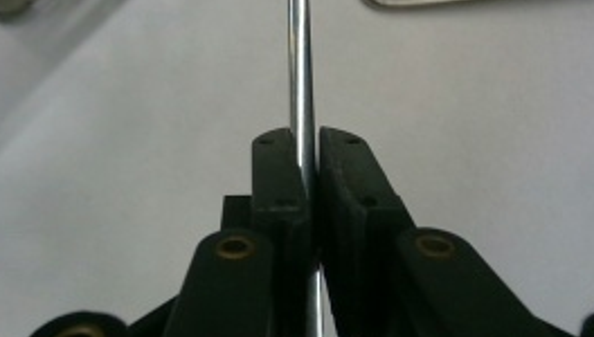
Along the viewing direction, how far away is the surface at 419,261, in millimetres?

About 66 millimetres from the camera.

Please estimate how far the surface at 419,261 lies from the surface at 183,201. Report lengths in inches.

It's about 5.2 inches.

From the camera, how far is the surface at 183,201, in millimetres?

About 184 millimetres from the camera.

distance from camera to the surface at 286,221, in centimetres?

That's 7.6 centimetres.

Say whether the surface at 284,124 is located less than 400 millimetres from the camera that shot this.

Yes.

